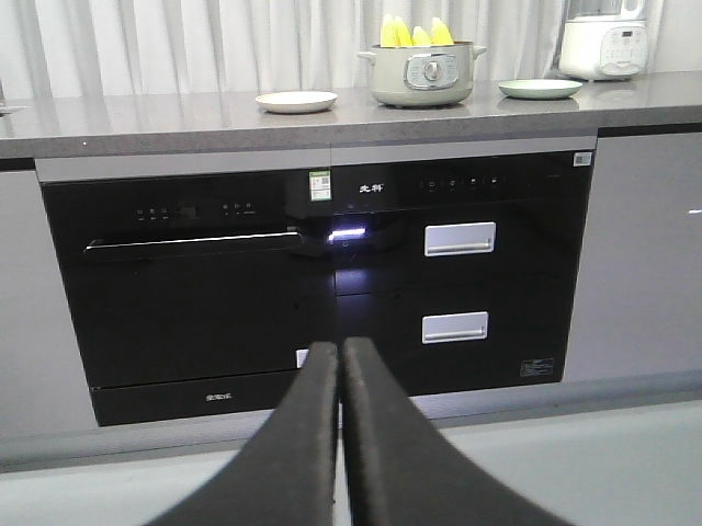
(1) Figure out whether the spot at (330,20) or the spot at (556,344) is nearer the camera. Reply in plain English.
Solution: The spot at (556,344) is closer to the camera.
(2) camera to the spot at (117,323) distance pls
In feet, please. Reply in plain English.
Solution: 4.0 ft, roughly.
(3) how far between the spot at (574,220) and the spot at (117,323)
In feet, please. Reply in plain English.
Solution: Looks like 3.5 ft.
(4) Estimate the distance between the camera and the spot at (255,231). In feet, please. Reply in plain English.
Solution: Around 3.9 ft.
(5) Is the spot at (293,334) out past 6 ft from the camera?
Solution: No.
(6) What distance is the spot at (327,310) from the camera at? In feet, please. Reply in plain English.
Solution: Close to 4.2 ft.
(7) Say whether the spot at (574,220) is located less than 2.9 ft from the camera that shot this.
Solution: No.
